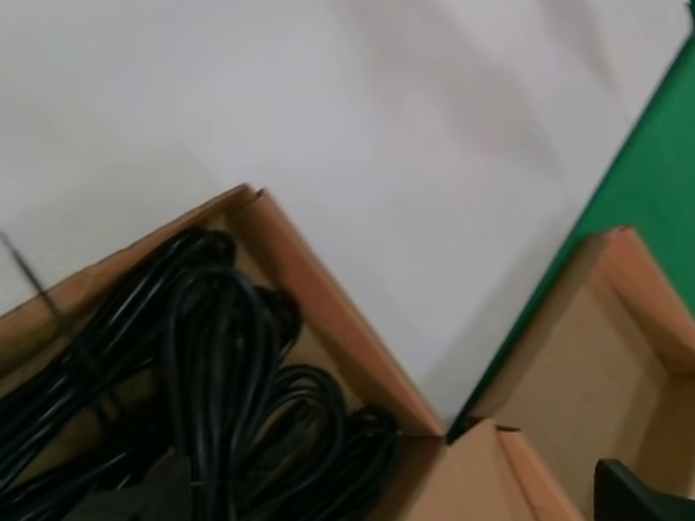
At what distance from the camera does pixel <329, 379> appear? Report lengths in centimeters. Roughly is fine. 35 cm
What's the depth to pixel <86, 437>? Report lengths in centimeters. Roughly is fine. 28 cm
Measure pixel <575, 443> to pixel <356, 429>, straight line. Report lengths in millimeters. 235 mm
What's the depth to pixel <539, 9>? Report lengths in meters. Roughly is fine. 0.57 m
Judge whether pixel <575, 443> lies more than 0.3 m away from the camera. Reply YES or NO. YES
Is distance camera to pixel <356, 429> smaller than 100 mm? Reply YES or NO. NO
